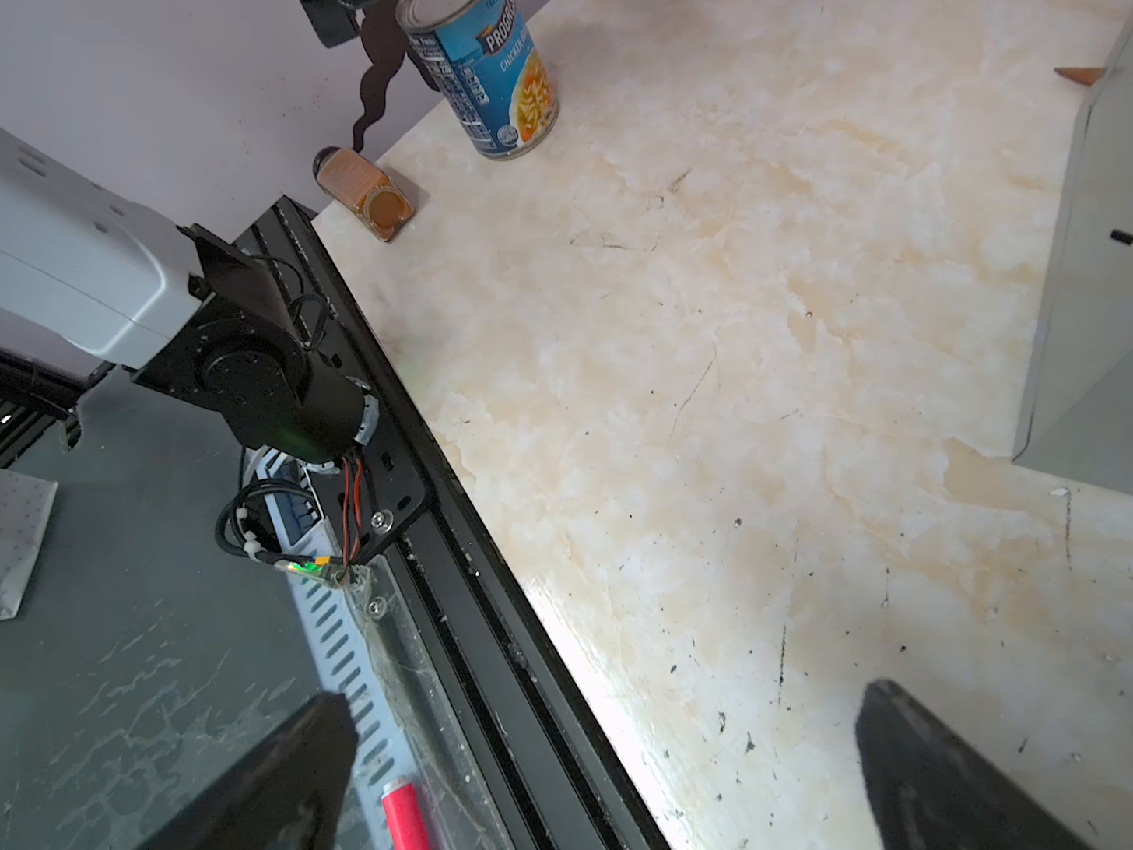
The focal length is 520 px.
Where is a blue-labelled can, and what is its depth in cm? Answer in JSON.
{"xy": [466, 30], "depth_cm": 36.7}
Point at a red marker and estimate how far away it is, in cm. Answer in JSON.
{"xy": [399, 795], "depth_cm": 27.0}
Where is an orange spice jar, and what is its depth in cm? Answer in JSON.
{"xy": [347, 176], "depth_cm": 45.5}
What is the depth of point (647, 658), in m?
0.272
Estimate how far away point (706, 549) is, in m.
0.282
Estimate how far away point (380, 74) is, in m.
0.549
